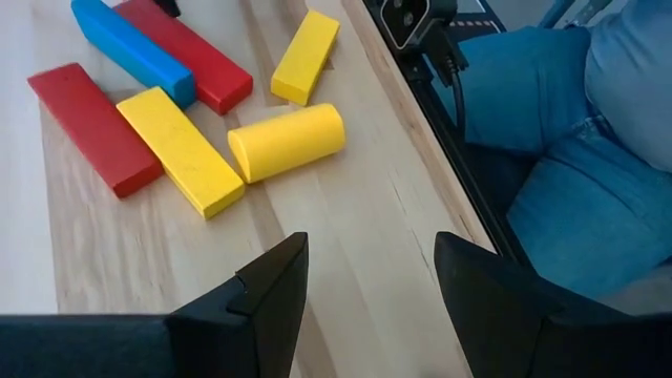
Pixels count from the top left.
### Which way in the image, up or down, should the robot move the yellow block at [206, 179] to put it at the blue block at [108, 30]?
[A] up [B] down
[A] up

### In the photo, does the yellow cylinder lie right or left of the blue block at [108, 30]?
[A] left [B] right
[B] right

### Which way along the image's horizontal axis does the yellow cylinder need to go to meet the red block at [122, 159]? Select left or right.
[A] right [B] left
[B] left

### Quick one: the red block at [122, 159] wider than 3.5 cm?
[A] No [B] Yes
[A] No

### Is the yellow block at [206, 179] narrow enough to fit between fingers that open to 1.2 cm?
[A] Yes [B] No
[B] No

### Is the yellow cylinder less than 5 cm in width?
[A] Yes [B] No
[A] Yes

